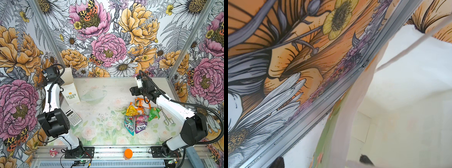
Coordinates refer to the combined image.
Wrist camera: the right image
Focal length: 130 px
Question: the point at 236,73 vs the point at 294,115, which is further away
Answer: the point at 294,115

Question: From the camera's viewpoint, is the point at 324,12 closer in than the point at 334,32? True or false?
Answer: true

Question: depth of the point at 396,88
Answer: roughly 239 millimetres

Question: Compared with the point at 235,66, is the point at 407,85 closer to the camera? True or false?
Answer: false

Question: If you stretched a string from the point at 294,115 straight to the point at 396,88, how long would it be?
Answer: roughly 258 millimetres

